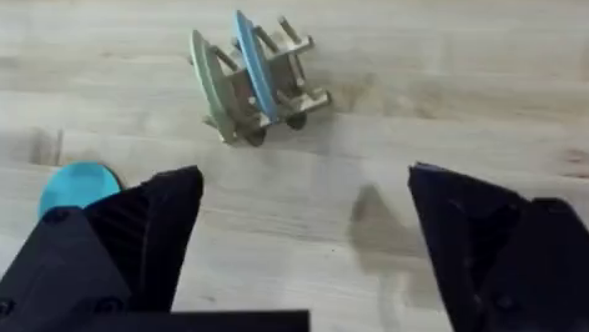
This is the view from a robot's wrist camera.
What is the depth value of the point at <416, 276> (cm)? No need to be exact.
It's 44 centimeters away.
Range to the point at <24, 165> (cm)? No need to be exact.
I'd say 59 centimeters.
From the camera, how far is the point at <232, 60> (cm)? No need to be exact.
Its depth is about 52 centimeters.
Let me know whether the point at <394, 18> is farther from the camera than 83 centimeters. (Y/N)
N
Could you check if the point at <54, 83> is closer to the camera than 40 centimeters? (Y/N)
N
